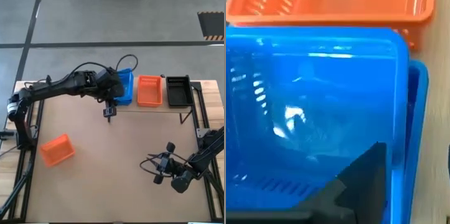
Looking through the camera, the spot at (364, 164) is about 8 cm away.
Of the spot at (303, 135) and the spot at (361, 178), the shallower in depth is the spot at (361, 178).
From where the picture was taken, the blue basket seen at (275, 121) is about 23 cm away.
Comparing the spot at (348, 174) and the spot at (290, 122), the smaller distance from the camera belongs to the spot at (348, 174).
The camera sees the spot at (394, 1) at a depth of 25 cm.
